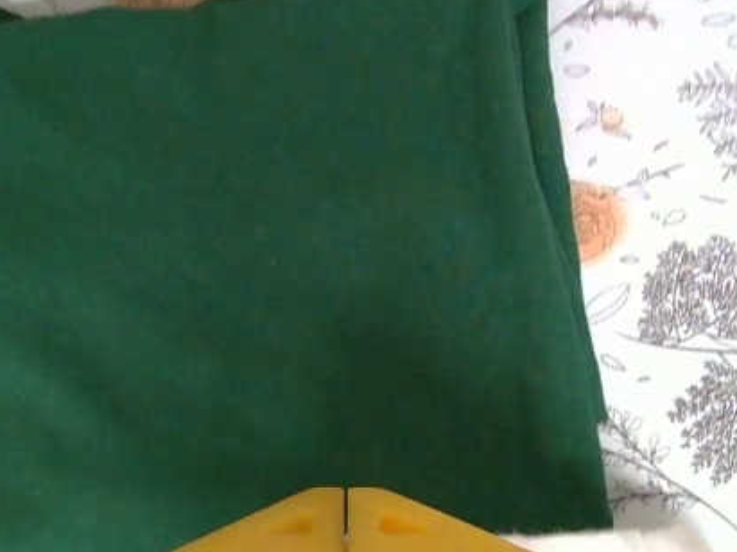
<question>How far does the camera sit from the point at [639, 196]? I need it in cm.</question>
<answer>Its depth is about 26 cm.</answer>
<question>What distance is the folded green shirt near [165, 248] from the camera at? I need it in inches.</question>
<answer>Around 10 in.</answer>
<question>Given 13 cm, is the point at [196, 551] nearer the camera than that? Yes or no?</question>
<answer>Yes</answer>
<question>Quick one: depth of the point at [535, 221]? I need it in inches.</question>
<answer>Depth: 9 in.</answer>
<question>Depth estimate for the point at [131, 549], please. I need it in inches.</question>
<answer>Around 9 in.</answer>
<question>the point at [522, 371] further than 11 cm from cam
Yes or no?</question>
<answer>Yes</answer>
